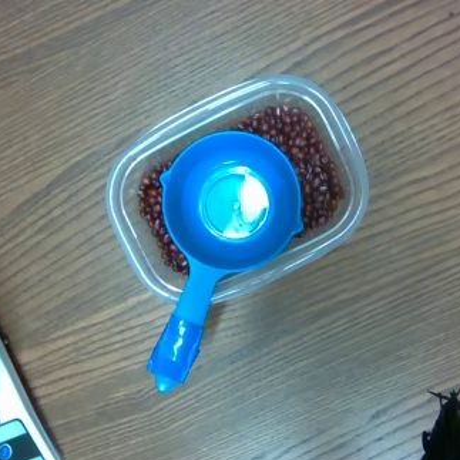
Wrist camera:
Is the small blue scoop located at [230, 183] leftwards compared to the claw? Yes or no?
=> No
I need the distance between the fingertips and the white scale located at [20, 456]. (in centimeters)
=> Around 35.9 cm
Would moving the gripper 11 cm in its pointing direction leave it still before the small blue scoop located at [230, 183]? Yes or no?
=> Yes
